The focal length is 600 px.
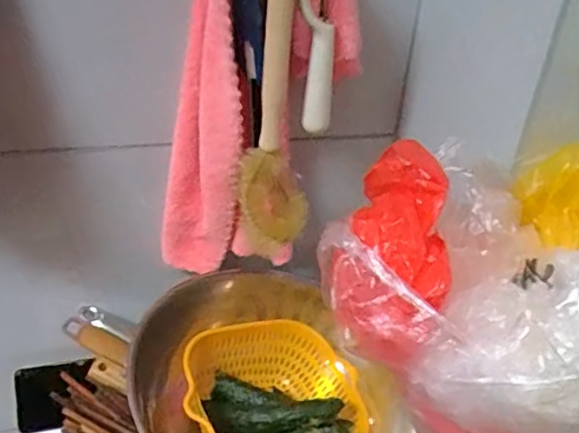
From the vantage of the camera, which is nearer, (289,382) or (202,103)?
(202,103)

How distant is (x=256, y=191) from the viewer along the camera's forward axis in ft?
1.790

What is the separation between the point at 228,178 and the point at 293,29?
0.162 m

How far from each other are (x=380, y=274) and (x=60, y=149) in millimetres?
396

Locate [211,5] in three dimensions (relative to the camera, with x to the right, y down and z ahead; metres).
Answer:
(-0.065, -0.177, 0.500)

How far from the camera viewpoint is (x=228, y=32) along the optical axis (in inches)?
18.88

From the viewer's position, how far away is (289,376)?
67.4cm

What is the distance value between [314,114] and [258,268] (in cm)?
21.8

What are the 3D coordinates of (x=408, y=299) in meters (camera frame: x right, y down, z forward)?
(0.070, 0.049, 0.350)

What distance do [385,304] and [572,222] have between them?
174 millimetres

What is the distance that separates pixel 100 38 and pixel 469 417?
16.19 inches

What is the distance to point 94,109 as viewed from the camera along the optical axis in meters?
0.699

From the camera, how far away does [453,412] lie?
0.364 meters

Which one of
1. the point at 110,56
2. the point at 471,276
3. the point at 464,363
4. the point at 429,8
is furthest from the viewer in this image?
the point at 429,8

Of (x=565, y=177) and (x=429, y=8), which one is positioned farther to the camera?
(x=429, y=8)

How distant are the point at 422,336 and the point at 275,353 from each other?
1.164 ft

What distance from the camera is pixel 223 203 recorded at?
23.86 inches

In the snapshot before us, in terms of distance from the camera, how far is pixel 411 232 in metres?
0.370

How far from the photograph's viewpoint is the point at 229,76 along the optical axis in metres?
0.513

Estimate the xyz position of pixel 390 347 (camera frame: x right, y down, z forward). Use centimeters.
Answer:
(6.0, 7.8, 35.6)

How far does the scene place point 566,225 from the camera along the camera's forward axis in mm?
428

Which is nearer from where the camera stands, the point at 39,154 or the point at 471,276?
the point at 471,276

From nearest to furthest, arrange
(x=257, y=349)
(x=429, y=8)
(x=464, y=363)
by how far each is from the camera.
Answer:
1. (x=464, y=363)
2. (x=429, y=8)
3. (x=257, y=349)
